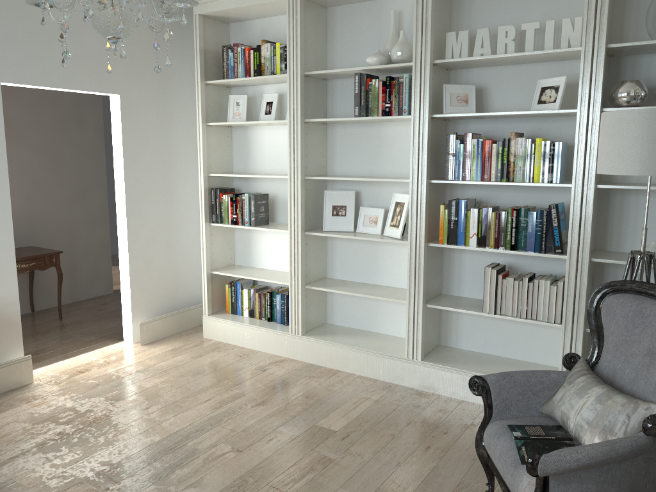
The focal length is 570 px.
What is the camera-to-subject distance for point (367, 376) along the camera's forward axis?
158 inches

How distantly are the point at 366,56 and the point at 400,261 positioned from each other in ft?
4.96

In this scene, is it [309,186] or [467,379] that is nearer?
[467,379]

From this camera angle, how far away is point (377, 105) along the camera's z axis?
3746mm

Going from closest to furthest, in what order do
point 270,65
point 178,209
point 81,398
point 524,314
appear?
1. point 524,314
2. point 81,398
3. point 270,65
4. point 178,209

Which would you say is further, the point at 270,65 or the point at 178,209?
the point at 178,209

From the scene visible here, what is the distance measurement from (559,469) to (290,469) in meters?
1.40

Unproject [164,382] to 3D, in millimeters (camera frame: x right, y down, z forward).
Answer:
(-1123, 937, 3912)

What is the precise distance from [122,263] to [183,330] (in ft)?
2.71

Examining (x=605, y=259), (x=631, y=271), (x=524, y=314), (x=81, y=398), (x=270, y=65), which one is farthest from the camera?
(x=270, y=65)

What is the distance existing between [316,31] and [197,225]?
2.06 m

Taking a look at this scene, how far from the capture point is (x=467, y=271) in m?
3.91

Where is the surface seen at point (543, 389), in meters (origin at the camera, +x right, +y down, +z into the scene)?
(0.95, 0.63, 2.51)

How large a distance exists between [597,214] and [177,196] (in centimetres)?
333

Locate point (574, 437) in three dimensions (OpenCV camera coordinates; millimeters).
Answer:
(970, 753, 2236)

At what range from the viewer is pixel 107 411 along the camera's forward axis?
3.46 m

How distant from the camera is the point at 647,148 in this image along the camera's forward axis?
90.8 inches

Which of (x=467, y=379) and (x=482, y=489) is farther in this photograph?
(x=467, y=379)

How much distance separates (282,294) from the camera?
453 centimetres

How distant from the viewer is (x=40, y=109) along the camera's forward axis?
5524mm

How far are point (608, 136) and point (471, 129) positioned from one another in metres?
1.38

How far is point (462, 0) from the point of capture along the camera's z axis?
12.1ft

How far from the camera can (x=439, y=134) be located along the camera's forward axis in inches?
148
